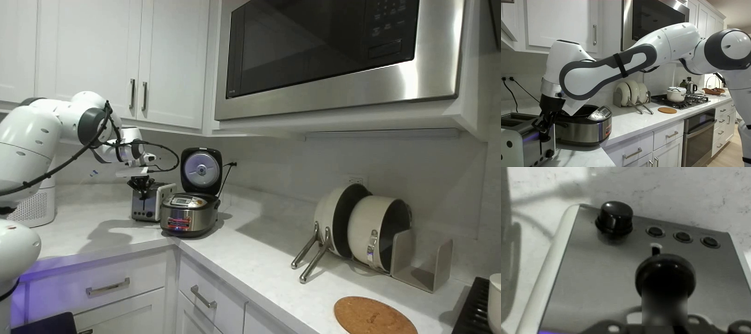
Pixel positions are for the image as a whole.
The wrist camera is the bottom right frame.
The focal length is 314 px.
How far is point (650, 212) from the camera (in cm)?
28.9
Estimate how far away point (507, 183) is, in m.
0.282
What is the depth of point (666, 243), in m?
0.240
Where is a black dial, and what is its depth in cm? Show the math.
Location: (616, 219)
Opposite edges: (599, 213), (632, 224)
Apparent size = √((632 - 599)² + (224 - 213)²) = 35 px
Real size ≈ 2.6 cm
Depth = focal length · real size / apparent size = 314 · 2.6 / 35 = 23.3 cm
